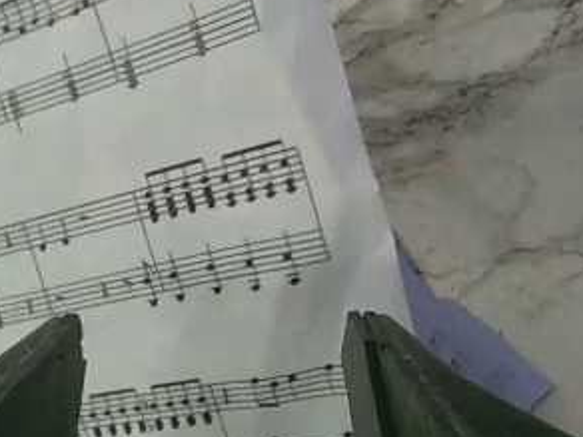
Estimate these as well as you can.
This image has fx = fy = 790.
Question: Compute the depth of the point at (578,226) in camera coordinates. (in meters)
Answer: From the viewpoint of this photo, the point at (578,226) is 0.308 meters away.

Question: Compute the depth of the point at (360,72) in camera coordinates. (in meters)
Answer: From the viewpoint of this photo, the point at (360,72) is 0.390 meters away.

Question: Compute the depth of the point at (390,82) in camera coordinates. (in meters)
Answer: From the viewpoint of this photo, the point at (390,82) is 0.377 meters away.

